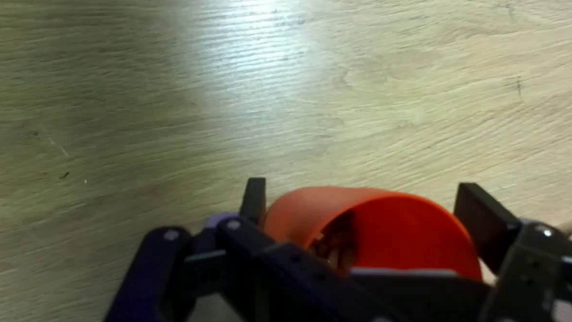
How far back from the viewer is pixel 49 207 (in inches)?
8.63

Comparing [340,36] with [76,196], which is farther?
[340,36]

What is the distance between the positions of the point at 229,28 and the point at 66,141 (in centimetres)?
12.7

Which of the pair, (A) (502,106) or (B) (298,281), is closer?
(B) (298,281)

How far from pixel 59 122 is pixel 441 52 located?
274 millimetres

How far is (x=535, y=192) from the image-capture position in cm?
29.8

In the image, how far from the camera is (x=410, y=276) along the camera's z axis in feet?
0.316

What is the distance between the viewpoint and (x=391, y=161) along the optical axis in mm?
269

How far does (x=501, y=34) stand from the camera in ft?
0.946

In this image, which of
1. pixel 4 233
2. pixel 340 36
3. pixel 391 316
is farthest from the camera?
pixel 340 36

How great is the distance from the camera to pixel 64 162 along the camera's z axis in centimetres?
22.0

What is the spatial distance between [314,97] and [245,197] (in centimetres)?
13.6

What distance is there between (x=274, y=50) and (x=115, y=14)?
104mm

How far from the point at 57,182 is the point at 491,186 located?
0.316 meters

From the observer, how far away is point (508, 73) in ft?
0.953

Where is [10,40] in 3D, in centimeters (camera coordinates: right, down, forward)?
(-16.5, -7.2, 21.3)

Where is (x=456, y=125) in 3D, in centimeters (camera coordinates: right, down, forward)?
(13.5, -2.8, 28.1)

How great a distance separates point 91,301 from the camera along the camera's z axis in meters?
0.226

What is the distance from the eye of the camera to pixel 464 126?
282 mm

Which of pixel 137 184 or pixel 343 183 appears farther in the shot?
pixel 343 183

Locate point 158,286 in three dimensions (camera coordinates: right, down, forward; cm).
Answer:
(-3.1, 3.1, 8.7)

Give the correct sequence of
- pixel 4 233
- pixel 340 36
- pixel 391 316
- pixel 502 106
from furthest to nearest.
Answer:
pixel 502 106 > pixel 340 36 > pixel 4 233 > pixel 391 316

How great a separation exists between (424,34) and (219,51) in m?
0.157
